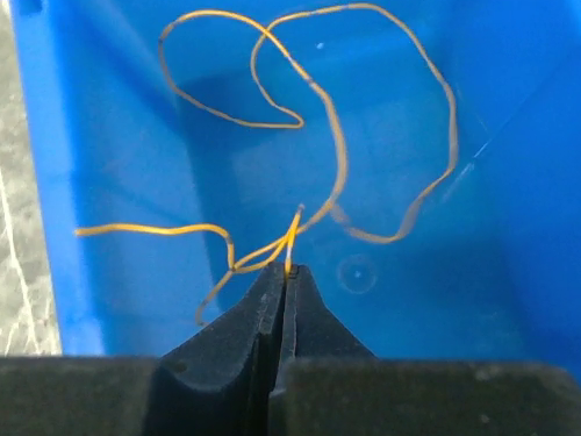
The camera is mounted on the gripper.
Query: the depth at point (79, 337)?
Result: Point (79, 337) sits about 0.118 meters away.
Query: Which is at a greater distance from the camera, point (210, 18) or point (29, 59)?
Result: The more distant is point (210, 18).
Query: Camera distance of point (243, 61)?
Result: Around 0.233 meters.
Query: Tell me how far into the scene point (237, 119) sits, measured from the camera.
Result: About 0.240 meters.
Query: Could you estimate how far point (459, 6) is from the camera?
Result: It's about 0.196 meters away.
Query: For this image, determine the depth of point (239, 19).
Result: Close to 0.203 meters.
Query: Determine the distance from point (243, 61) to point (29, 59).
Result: I'd say 0.114 meters.
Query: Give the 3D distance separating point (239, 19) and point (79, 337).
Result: 0.140 meters or so.
